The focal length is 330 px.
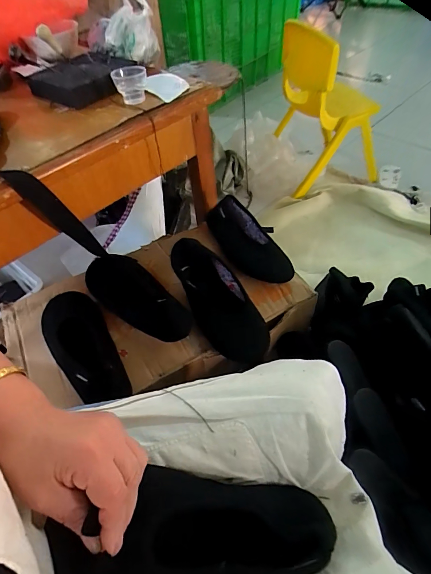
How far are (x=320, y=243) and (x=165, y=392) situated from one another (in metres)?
0.914

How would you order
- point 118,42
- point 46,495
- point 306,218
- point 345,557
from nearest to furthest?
point 46,495 < point 345,557 < point 118,42 < point 306,218

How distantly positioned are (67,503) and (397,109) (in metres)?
2.103

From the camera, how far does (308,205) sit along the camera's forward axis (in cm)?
121.6

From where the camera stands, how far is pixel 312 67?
1150 mm

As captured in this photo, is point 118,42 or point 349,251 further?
point 349,251

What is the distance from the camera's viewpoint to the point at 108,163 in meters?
0.517

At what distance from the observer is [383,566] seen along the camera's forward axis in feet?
0.927

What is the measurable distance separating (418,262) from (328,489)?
91.0 cm

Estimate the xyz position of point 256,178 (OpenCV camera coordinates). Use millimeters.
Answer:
(159, -422, 1287)

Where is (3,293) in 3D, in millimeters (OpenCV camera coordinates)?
(-531, 15, 830)

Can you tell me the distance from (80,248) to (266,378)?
86.8 centimetres

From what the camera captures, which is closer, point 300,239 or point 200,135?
point 200,135

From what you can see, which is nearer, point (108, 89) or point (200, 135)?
point (108, 89)

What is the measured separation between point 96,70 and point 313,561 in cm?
75.0

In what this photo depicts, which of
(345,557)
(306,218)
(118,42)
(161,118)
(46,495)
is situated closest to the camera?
(46,495)

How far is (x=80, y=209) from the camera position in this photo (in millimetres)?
543

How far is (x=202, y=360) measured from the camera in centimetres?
58.4

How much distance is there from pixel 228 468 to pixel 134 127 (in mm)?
491

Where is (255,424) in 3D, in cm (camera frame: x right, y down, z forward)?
(4.1, 14.1, 33.8)

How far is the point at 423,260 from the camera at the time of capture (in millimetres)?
1052

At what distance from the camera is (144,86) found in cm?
54.6

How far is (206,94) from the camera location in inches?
22.88
